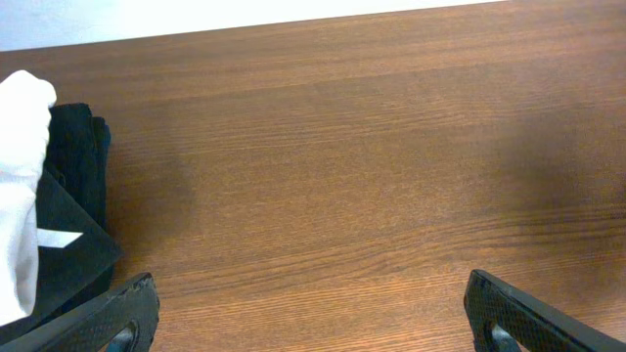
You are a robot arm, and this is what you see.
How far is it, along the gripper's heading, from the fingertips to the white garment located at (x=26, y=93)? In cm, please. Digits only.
22.7
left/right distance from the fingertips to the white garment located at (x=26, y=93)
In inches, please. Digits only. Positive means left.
+10.6
